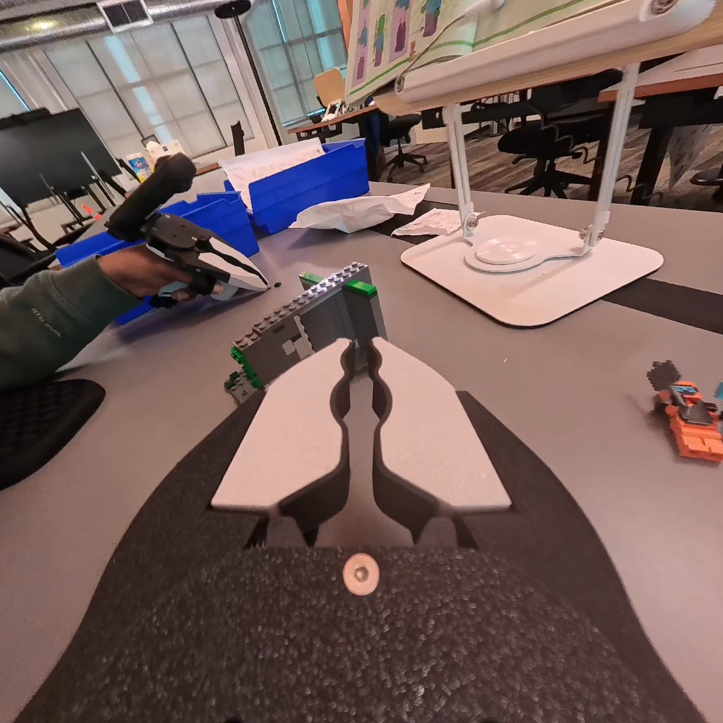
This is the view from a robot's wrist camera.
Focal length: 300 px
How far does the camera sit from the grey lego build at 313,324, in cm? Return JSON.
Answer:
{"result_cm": 22.4}
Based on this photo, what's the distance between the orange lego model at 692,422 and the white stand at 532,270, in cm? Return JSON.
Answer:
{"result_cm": 19.3}
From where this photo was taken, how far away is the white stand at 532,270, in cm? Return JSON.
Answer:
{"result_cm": 30.3}
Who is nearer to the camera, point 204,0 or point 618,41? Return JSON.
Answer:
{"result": "point 618,41"}
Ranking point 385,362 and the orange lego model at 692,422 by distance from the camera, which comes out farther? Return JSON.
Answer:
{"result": "orange lego model at 692,422"}
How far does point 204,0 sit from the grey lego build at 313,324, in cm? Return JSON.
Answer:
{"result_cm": 747.1}
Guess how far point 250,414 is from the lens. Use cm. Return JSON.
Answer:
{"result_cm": 8.7}
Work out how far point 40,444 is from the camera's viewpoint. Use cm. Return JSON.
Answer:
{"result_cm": 26.9}
